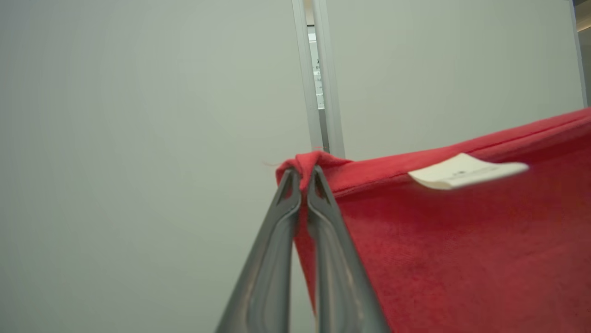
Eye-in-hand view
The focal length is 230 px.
Not the pixel distance, the real one: how far is the vertical post near column 330, row 78 from point column 105, row 159, in cm? Round it.

53

Work out how far the vertical post near column 330, row 78 is from the camera's viewpoint. [cm] Round it.

54

How far away from the viewer does point column 413, row 63 sit, in cm? Round it.

57

I'd like the distance from the camera to point column 270, row 170. [cm] Round it.

53

Checking: how far is point column 105, row 206 from my camera right now, in cm? Round it.

46

